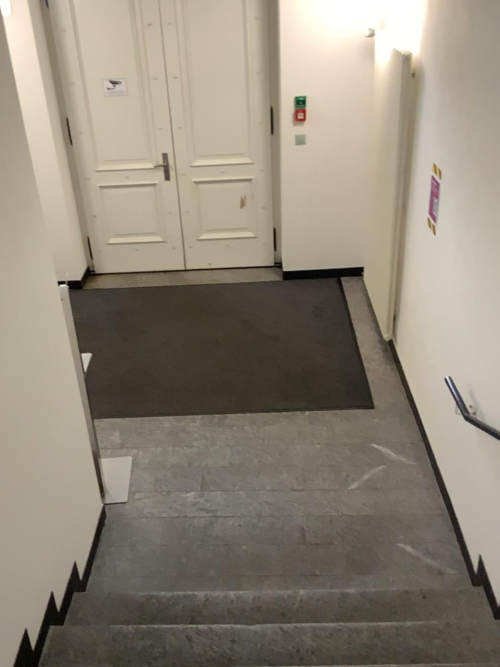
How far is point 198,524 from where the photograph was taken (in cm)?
389

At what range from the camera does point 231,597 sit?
324 centimetres

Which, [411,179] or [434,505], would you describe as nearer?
[434,505]

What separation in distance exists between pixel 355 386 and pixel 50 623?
269cm

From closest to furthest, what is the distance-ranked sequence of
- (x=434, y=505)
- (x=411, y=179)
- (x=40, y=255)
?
(x=40, y=255) < (x=434, y=505) < (x=411, y=179)

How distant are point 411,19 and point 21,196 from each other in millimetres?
2932

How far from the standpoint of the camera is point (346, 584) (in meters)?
3.37

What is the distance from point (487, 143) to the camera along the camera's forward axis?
301 centimetres

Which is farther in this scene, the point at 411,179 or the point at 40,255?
the point at 411,179

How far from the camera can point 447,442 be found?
3702 millimetres

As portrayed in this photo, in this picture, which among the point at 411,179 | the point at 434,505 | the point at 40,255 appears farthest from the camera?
the point at 411,179

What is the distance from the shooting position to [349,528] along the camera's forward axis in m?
3.81

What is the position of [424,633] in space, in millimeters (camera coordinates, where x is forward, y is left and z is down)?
(2908, -714, 1226)

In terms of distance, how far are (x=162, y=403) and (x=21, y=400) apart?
2305 millimetres

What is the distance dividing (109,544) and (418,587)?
5.27 ft

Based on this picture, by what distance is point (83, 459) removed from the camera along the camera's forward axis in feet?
11.5

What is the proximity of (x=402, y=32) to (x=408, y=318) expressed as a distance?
73.7 inches

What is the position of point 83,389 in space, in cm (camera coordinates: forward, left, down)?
(364, 87, 30)

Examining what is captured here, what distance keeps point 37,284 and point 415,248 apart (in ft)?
8.78

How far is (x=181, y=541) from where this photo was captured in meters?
3.77

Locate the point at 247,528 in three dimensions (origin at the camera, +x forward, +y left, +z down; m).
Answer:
(3.85, 0.01, 1.07)

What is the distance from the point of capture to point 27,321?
270cm
